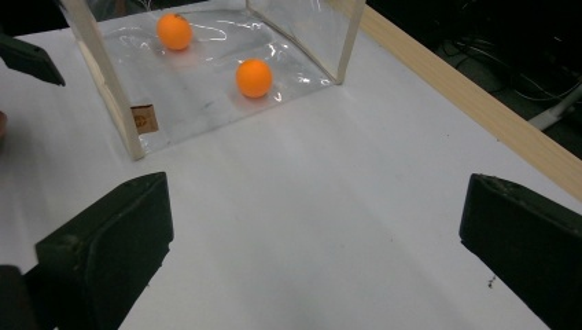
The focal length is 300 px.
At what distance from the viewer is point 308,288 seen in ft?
0.74

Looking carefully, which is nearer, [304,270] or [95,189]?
[304,270]

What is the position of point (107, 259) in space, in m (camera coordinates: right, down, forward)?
(-0.035, 0.018, 0.057)

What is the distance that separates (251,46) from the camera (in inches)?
15.44

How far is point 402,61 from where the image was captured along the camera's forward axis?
444mm

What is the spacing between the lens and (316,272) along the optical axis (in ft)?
0.77

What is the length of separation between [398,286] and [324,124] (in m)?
0.17

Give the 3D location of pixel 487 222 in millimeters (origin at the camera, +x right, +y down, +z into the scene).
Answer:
(51, 15, 77)

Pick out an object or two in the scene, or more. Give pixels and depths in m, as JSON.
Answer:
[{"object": "container", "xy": [206, 83], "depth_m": 0.344}]

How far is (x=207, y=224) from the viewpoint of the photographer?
9.75 inches

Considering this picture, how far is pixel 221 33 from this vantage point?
0.40 m

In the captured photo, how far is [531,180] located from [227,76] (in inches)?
13.87

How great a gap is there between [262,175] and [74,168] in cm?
16.7

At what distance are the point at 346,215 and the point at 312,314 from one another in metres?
0.09

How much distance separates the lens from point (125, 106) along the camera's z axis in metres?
0.23

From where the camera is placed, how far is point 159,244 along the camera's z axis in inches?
2.98

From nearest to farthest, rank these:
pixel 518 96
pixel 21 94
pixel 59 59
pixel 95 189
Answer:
pixel 95 189 < pixel 21 94 < pixel 59 59 < pixel 518 96

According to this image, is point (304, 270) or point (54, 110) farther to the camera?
point (54, 110)
